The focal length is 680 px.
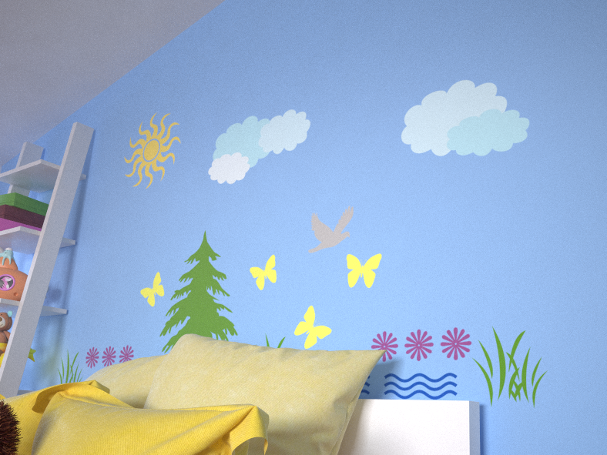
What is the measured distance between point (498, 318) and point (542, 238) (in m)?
0.20

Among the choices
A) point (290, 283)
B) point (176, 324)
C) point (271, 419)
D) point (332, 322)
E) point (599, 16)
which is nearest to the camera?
point (271, 419)

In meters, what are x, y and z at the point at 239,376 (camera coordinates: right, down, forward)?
(-0.14, 0.34, 1.53)

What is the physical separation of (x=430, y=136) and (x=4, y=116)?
76.4 inches

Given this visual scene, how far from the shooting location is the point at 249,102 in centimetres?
222

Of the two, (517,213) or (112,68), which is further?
(112,68)

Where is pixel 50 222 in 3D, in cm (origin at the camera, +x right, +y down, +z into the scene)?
(-94, -2, 255)

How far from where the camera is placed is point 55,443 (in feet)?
4.16

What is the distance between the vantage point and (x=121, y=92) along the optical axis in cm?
272

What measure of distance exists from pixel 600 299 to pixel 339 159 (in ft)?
2.67

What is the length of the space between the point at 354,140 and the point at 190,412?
0.95 metres

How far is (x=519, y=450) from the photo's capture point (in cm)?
141

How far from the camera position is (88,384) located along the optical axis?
1.56 m

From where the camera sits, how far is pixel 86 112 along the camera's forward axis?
9.33 ft

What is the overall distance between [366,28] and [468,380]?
1.05m

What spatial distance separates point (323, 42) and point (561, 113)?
806mm

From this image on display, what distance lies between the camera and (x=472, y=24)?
175 centimetres

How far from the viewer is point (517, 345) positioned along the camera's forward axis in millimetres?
1468

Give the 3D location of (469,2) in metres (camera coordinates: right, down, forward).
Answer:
(0.43, -0.58, 1.78)

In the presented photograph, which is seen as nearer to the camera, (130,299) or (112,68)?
(130,299)

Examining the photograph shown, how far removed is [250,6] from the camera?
234cm

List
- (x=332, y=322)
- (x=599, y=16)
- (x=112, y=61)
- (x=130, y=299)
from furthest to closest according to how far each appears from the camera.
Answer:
1. (x=112, y=61)
2. (x=130, y=299)
3. (x=332, y=322)
4. (x=599, y=16)

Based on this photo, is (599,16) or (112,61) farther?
(112,61)
